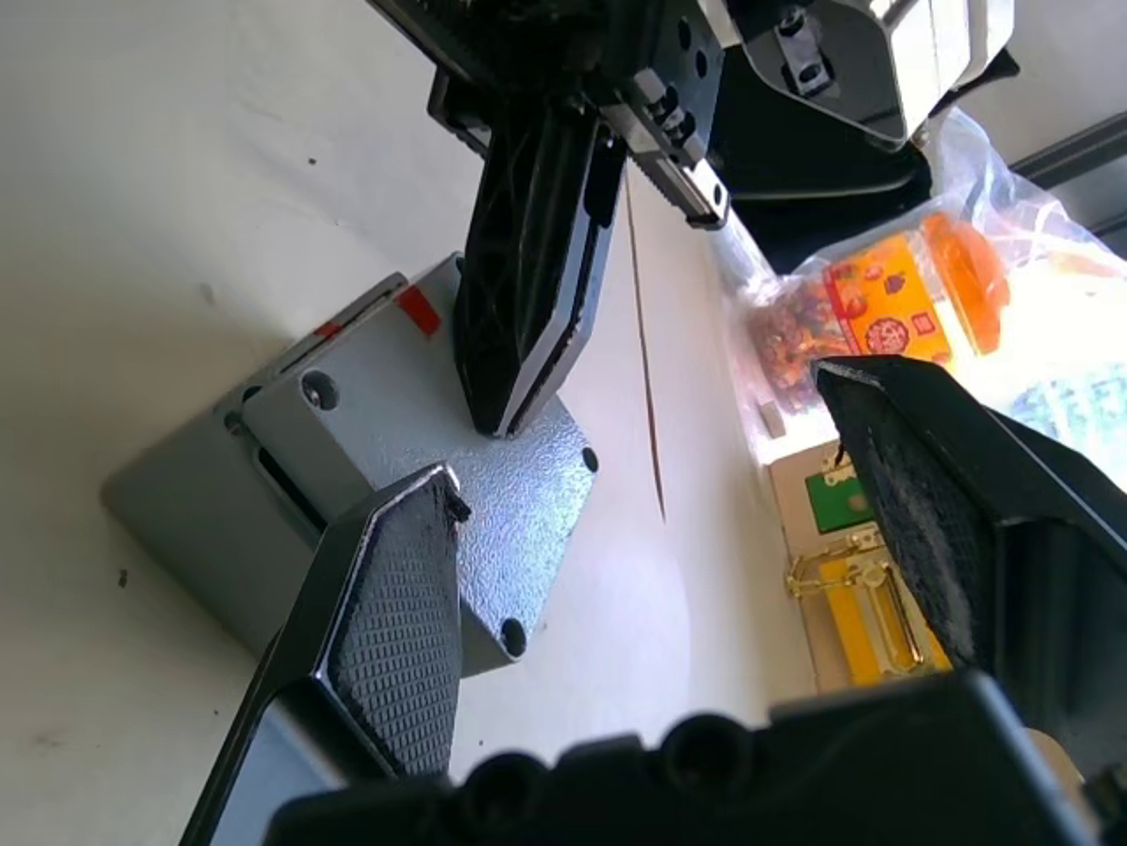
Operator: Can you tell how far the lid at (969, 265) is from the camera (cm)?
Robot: Relative to the camera, the lid at (969, 265) sits at a depth of 47.1cm.
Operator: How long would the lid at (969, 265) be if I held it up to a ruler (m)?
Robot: The overall length of the lid at (969, 265) works out to 0.090m.
